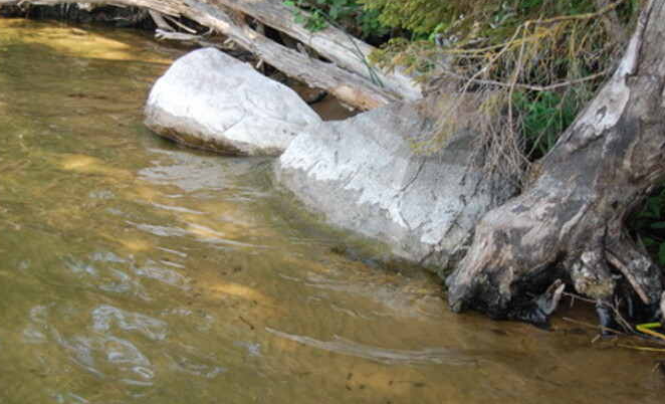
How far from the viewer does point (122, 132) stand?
7683 millimetres

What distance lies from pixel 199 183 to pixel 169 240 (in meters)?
1.29

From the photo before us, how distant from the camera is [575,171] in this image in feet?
15.7

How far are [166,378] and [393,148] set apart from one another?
2819 millimetres

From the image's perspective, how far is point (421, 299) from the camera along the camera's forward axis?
4.99 metres

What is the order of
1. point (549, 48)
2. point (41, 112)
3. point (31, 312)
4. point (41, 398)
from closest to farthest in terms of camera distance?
point (41, 398) < point (31, 312) < point (549, 48) < point (41, 112)

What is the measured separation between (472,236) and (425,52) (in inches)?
53.1

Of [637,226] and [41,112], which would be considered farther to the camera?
[41,112]

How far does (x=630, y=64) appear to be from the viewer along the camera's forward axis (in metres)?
4.55

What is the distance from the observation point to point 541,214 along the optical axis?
4.75m

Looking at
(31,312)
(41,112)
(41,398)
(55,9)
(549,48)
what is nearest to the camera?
(41,398)

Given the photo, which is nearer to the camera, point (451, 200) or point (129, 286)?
point (129, 286)

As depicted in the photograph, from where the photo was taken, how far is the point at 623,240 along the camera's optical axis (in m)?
4.78

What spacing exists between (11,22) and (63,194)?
816 cm

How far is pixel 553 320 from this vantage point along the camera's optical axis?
4873 mm

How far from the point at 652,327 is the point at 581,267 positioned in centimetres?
55

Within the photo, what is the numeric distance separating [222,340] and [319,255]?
4.51 feet

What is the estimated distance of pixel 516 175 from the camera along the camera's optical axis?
18.1 feet

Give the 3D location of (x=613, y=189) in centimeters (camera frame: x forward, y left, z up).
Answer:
(468, -173, 8)

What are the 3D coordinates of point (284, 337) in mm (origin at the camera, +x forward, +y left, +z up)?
(4334, 275, -778)

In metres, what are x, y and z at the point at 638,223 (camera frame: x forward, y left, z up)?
(5.59, -2.26, -0.16)

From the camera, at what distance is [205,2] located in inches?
388
